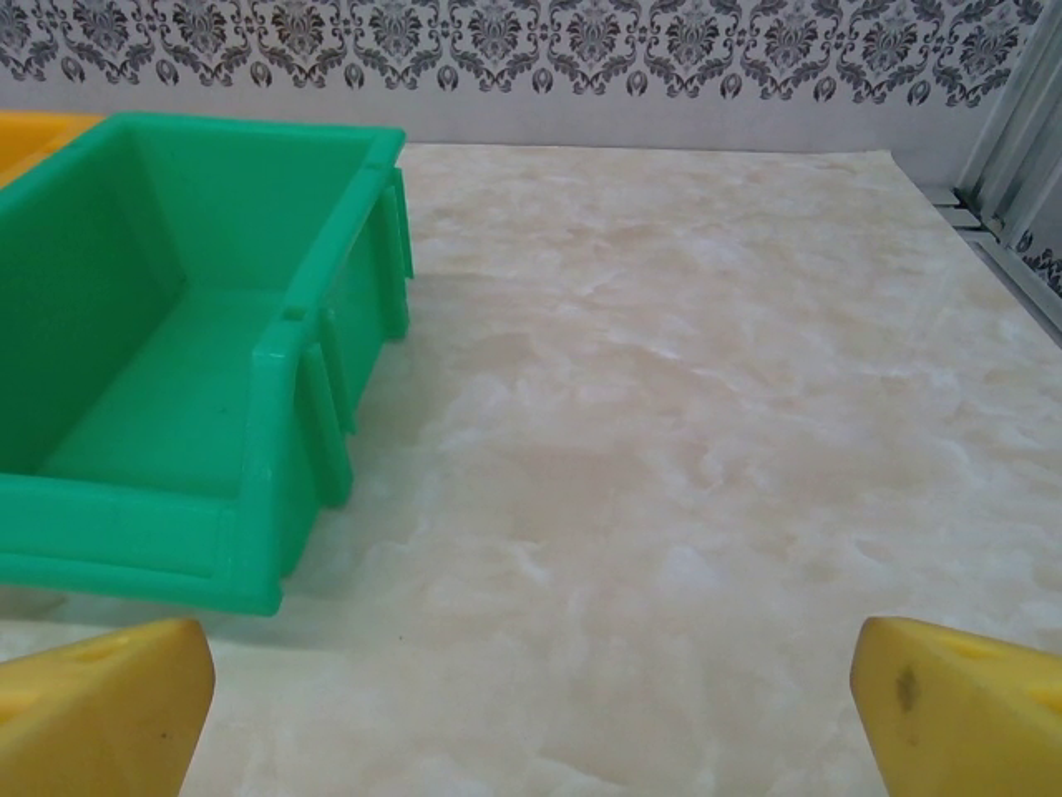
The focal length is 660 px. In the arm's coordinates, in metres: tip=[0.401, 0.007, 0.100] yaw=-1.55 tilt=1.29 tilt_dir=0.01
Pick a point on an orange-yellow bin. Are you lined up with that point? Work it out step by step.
Orange-yellow bin: at (30, 136)
Going straight down, the gripper lands: below the image
Error right in the image: about -0.199 m
Error up in the image: about 0.220 m
Image right, in the arm's axes = (cos(yaw), sin(yaw)) = (cos(-1.55), sin(-1.55)) = (0.021, -1.000)
Image up, in the arm's axes = (-sin(yaw), cos(yaw)) = (1.000, 0.021)
Move = error right * image right + error up * image up = -0.199 * (0.021, -1.000) + 0.220 * (1.000, 0.021) = (0.216, 0.204) m
Target = tip + move = (0.401, 0.007) + (0.216, 0.204) = (0.617, 0.211) m
Length of the move = sqrt(0.216^2 + 0.204^2) = 0.297 m
Lined up (within 0.02 m)? 0.297 >= 0.02, so no
